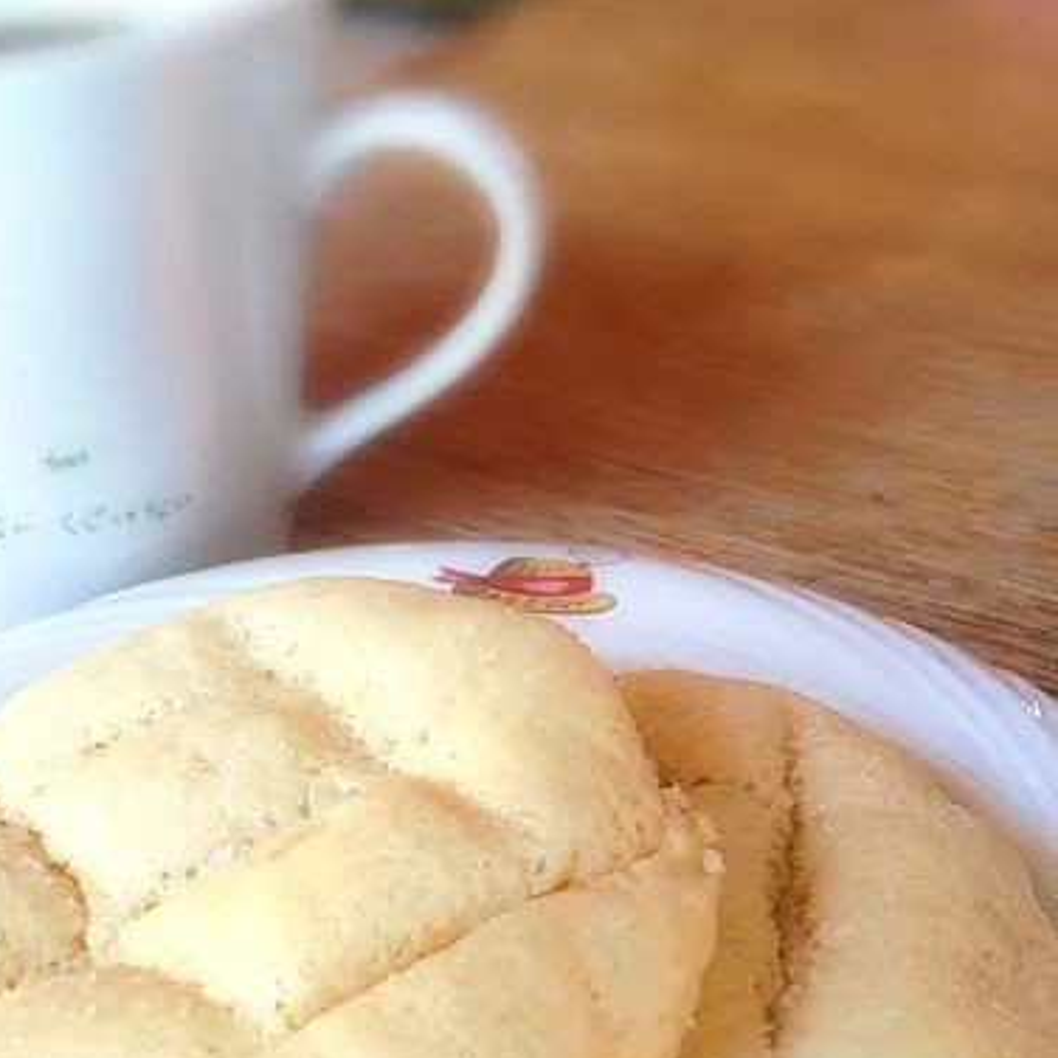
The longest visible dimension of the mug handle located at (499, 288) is 5.9 centimeters.
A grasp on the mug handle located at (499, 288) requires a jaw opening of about 3.4 centimeters.
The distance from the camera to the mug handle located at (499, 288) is 41.0 centimeters.
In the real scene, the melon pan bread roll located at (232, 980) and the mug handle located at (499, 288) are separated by 14.7 centimeters, point to point.
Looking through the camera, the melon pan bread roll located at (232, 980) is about 29.9 centimeters away.
